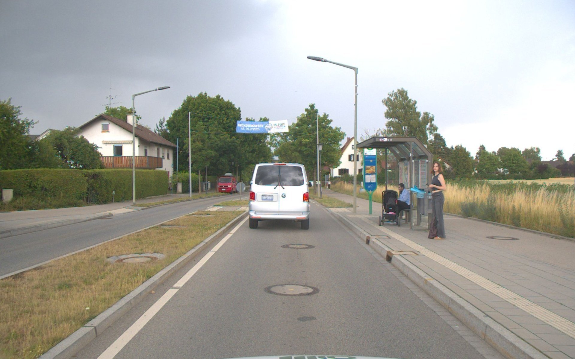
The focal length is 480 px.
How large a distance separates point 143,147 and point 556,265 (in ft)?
173

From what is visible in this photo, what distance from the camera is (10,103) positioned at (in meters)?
28.2

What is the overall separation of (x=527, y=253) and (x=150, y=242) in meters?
8.05

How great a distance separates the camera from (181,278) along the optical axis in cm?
737

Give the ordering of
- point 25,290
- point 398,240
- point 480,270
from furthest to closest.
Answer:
point 398,240 → point 480,270 → point 25,290

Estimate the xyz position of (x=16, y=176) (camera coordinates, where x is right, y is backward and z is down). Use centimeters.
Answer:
(-1494, -2616, 2)

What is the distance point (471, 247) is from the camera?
10.1 m

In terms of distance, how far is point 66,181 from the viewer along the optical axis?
26827 millimetres

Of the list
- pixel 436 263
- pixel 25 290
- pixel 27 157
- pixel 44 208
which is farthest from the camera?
pixel 27 157

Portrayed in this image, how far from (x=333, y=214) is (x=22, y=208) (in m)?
16.0

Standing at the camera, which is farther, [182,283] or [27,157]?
[27,157]

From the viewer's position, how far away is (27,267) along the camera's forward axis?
28.3 feet

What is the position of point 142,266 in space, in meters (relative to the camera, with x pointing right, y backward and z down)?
(-2.48, -8.01, 1.41)

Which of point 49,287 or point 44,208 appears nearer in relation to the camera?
point 49,287

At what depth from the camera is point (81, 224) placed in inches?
714

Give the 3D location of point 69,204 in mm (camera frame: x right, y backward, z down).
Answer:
(-12098, -26263, 1449)

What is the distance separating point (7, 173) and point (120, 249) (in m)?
19.9

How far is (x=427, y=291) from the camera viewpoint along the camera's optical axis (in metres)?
6.74

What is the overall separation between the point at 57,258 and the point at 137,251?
1.59 metres

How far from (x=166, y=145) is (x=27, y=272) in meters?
53.8

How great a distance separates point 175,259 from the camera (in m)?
8.30

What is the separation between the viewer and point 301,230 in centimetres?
1437

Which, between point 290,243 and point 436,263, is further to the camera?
point 290,243
